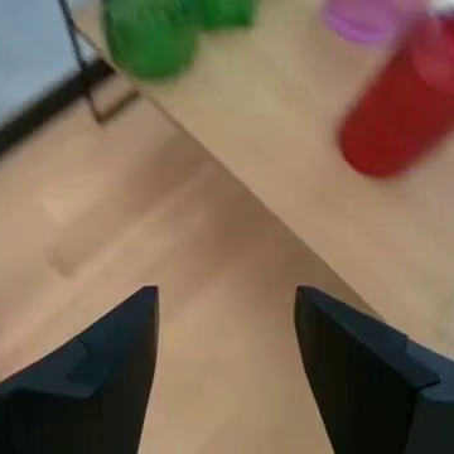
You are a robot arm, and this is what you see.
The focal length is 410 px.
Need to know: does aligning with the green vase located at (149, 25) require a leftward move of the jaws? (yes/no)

Yes

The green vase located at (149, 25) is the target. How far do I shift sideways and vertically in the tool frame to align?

The sideways and vertical offset from the gripper's axis to the green vase located at (149, 25) is 1.3 in left and 3.4 in up.

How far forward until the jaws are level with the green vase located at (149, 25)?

Depth-wise, along the approach, the green vase located at (149, 25) lies in front of the fingers by 6.5 in.

